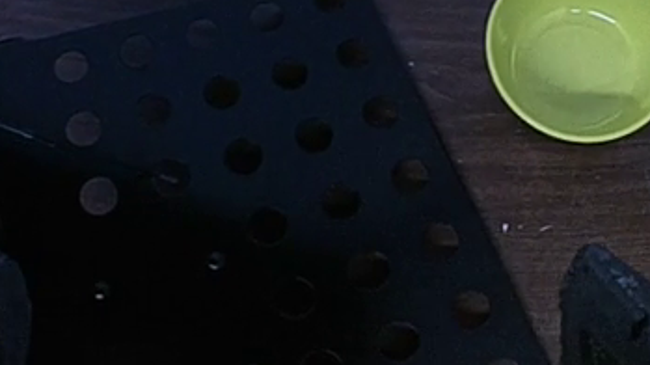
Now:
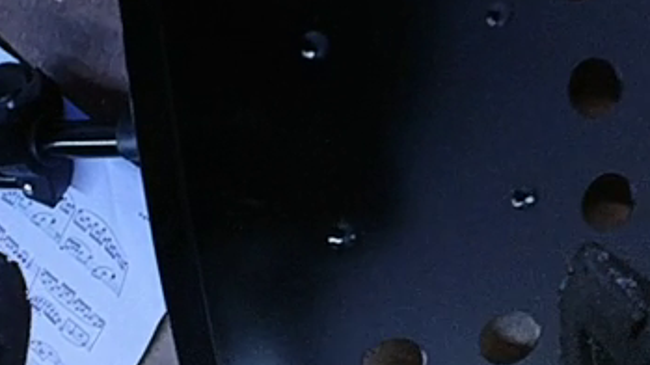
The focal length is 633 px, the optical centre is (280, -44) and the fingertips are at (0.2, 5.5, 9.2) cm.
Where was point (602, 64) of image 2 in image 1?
[297, 282]
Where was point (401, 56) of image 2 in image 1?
[155, 293]
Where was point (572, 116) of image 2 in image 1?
[281, 318]
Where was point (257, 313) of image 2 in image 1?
out of view
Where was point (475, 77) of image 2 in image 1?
[206, 301]
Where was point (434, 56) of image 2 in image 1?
[177, 291]
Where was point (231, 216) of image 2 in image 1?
out of view
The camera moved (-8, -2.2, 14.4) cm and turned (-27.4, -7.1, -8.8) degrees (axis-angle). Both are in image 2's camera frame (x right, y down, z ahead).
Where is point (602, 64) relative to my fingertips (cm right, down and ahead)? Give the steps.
In image 1: (297, 282)
Lens distortion: too large to triangulate
Estimated depth ≈ 20.4 cm
Right of the camera ≈ 11.5 cm
Down from the camera ≈ 3.8 cm
Offset = (right, down, depth) - fingertips = (11.5, 3.8, 20.4) - (0.2, 5.5, 9.2) = (11.3, -1.7, 11.2) cm
Is that point where the fingertips would close? no
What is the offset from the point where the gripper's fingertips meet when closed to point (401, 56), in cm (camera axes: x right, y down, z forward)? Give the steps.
In image 1: (155, 293)
Lens distortion: too large to triangulate
Estimated depth ≈ 20.5 cm
Right of the camera = (x - centre x) * depth / focal length = (401 - 280) * 20.5 / 633 = 3.9 cm
Down from the camera = (y - centre y) * depth / focal length = (56 - (-44)) * 20.5 / 633 = 3.2 cm
Offset = (right, down, depth) - fingertips = (3.9, 3.2, 20.5) - (0.2, 5.5, 9.2) = (3.7, -2.3, 11.3) cm
Is that point where the fingertips would close? no
